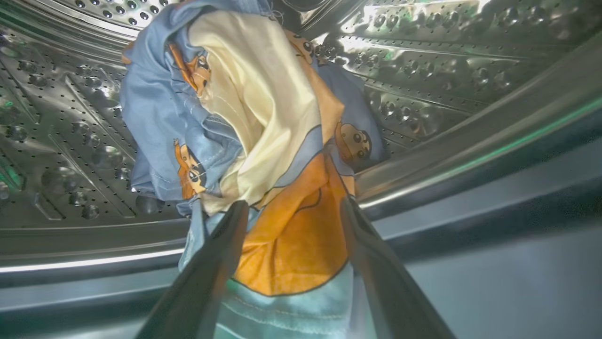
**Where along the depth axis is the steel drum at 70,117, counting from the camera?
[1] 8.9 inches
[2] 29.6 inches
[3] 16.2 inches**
1

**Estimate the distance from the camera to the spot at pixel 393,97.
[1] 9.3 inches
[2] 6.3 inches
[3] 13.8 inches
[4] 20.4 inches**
1

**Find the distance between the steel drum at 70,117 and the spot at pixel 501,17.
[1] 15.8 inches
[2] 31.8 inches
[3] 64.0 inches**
1

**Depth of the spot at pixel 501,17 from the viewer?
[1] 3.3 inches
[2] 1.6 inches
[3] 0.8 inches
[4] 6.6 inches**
4

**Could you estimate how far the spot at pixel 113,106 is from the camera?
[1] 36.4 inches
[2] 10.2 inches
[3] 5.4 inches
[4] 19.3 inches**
2

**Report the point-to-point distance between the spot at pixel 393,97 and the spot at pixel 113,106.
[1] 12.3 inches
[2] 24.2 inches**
1

